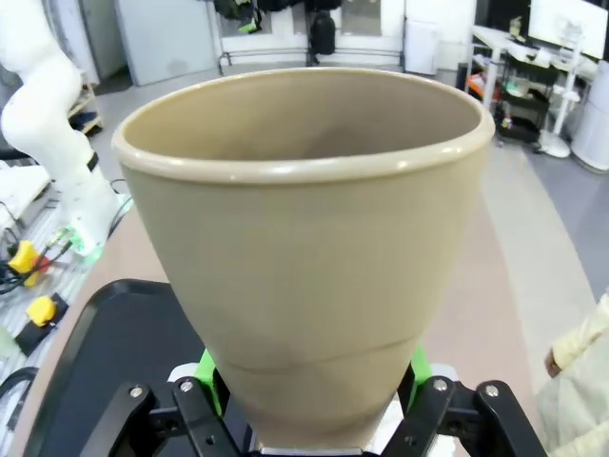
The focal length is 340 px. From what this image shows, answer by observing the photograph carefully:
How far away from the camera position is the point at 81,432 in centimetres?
27.8

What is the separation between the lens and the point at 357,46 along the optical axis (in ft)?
10.84

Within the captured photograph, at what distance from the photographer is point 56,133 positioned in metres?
0.48

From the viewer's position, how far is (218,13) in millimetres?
3126

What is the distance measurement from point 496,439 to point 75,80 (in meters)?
0.77

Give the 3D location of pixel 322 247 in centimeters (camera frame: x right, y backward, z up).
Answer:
(0.2, -5.5, -0.1)

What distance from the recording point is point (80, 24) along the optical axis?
2827 mm

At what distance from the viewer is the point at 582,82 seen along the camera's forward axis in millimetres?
1980

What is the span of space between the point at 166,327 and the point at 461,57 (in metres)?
4.00

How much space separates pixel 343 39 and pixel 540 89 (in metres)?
2.13

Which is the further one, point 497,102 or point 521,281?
point 497,102

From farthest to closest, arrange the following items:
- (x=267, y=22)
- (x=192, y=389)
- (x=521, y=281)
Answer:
(x=267, y=22) > (x=521, y=281) > (x=192, y=389)

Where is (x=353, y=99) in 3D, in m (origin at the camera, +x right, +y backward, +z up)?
(0.015, -0.106, 0.046)

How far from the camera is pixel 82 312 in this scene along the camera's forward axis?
379mm

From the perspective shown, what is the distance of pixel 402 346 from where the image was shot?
8.4 centimetres

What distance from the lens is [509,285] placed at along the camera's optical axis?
39.1 cm

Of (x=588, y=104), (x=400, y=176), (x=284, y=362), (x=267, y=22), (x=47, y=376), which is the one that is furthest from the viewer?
(x=267, y=22)

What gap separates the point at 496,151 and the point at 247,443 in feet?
8.20

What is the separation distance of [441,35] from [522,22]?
108.7cm

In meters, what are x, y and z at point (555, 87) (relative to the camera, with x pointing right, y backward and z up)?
(1.859, -1.916, 1.144)

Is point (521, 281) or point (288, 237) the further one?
point (521, 281)

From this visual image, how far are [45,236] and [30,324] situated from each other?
283 mm
